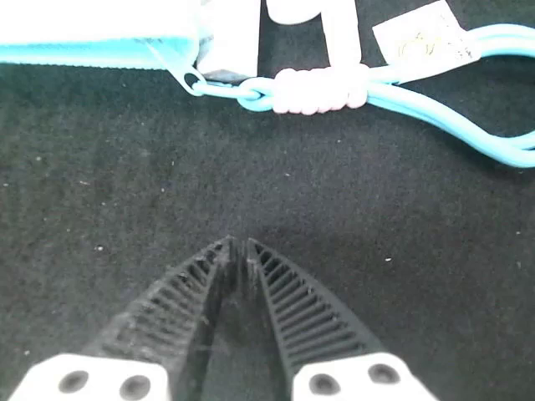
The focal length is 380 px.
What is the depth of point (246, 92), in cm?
13.5
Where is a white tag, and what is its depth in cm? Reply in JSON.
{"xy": [424, 42], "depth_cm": 14.3}
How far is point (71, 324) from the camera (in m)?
0.137
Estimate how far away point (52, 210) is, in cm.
14.0
